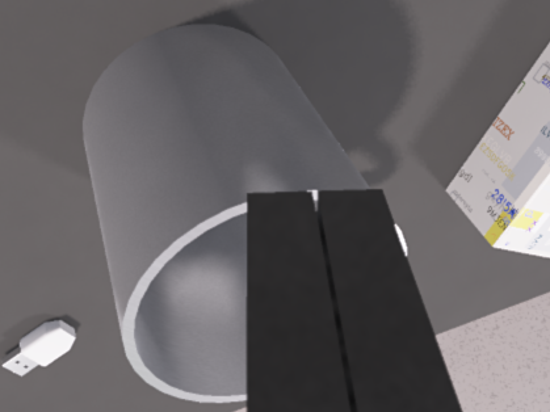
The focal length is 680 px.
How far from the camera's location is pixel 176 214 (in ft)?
0.558

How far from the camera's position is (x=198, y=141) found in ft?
0.606

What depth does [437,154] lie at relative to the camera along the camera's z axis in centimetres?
31.7

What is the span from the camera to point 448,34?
10.80 inches

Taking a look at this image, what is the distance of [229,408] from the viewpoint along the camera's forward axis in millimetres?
394

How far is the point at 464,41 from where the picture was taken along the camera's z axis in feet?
0.916

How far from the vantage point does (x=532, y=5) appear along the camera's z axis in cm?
27.9

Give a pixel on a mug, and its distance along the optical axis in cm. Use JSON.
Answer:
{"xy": [189, 176], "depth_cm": 17.6}

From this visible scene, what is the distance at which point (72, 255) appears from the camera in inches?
11.20

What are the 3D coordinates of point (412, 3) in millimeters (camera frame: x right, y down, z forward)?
(53, -79, 259)

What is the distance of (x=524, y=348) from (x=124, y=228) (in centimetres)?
68.2

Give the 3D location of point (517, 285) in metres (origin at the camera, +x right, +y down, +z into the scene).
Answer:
(0.146, 0.048, 0.411)

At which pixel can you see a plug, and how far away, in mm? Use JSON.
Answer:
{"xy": [40, 347], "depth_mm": 300}
